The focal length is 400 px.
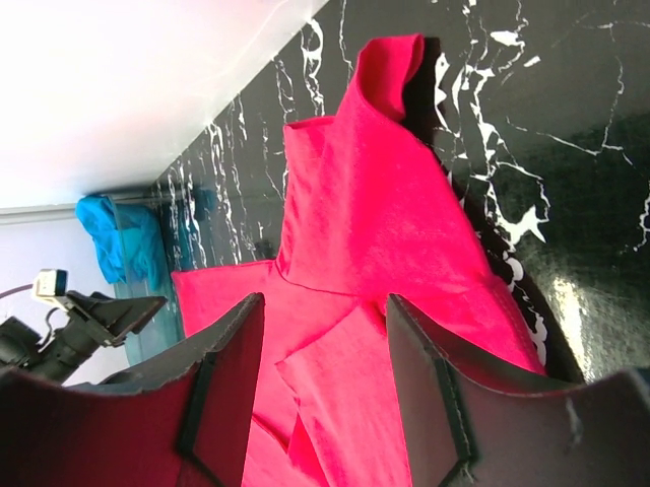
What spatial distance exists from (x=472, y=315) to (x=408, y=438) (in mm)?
84

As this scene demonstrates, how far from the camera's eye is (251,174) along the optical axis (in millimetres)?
379

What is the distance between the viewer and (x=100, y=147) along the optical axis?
471 millimetres

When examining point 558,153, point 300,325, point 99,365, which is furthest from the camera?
point 99,365

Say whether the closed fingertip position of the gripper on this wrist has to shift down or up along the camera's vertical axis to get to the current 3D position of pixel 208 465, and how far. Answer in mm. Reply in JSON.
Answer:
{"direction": "down", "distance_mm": 25}

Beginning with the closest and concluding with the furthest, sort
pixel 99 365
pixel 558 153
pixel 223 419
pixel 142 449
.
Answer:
pixel 142 449 → pixel 223 419 → pixel 558 153 → pixel 99 365

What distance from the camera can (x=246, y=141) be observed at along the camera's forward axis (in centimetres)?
37.7

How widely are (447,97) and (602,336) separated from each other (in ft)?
0.39

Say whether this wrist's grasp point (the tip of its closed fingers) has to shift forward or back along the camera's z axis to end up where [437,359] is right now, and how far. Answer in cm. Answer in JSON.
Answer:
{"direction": "back", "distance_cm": 6.6}

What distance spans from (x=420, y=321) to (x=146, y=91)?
0.33m

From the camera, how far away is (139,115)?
0.39 meters

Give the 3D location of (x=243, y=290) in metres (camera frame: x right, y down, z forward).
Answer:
(-0.093, 0.046, 0.432)

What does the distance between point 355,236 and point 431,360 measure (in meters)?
0.16

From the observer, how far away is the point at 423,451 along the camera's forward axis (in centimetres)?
9.4

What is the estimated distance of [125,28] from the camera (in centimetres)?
24.2

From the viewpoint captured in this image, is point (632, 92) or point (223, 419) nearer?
point (223, 419)

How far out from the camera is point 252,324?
4.85 inches

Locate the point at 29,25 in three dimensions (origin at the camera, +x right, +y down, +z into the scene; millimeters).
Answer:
(-170, -127, 224)

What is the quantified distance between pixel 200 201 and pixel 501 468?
1.687ft

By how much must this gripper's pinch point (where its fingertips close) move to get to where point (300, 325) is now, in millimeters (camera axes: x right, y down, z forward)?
(-22, 45, 184)

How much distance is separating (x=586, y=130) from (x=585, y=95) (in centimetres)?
1.2

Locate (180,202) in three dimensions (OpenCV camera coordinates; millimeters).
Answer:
(-229, -70, 610)

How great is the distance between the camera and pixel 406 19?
19.8 cm

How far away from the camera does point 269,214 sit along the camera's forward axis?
1.175ft

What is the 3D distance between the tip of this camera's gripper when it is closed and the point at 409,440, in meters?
0.06

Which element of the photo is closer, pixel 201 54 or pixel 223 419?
pixel 223 419
